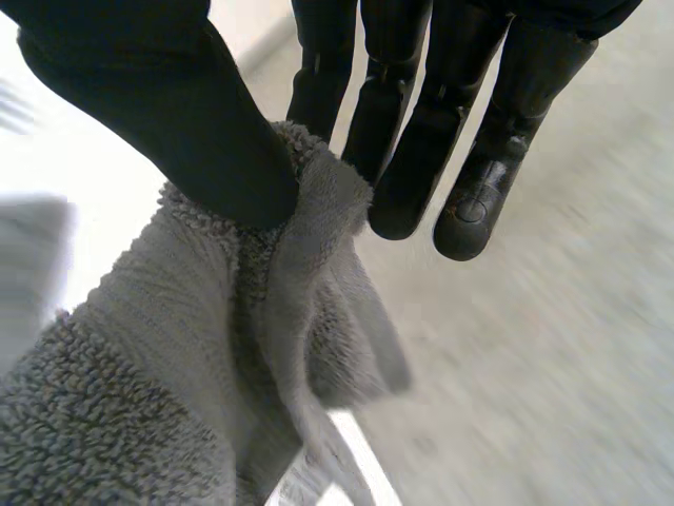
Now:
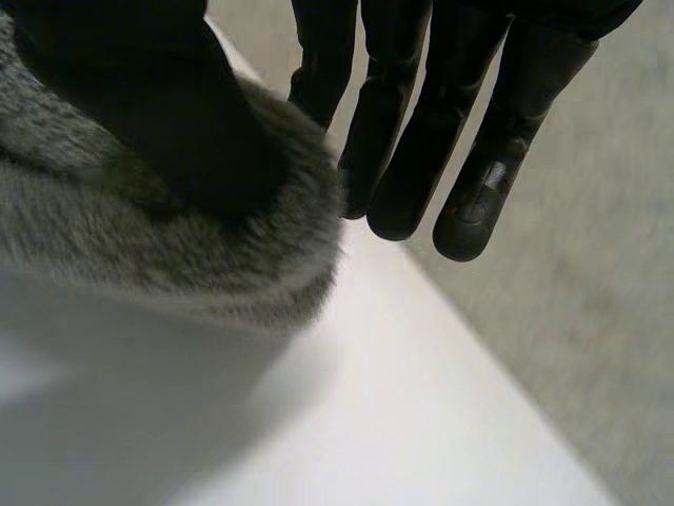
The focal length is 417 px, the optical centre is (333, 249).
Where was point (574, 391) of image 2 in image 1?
out of view
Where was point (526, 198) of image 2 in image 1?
[495, 399]
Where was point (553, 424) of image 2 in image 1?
out of view
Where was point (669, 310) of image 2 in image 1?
out of view
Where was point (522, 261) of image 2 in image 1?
[489, 470]
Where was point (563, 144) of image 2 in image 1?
[536, 349]
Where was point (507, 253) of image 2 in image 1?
[472, 457]
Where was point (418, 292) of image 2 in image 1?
[372, 489]
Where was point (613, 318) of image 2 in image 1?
out of view
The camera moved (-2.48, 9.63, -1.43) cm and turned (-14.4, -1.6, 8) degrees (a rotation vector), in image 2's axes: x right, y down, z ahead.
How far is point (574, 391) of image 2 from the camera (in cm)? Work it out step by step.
Match in image 1: out of view, so can't triangulate
Depth ≈ 57.3 cm
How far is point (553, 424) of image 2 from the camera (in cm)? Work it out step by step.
Match in image 1: out of view, so can't triangulate
Depth ≈ 59.0 cm
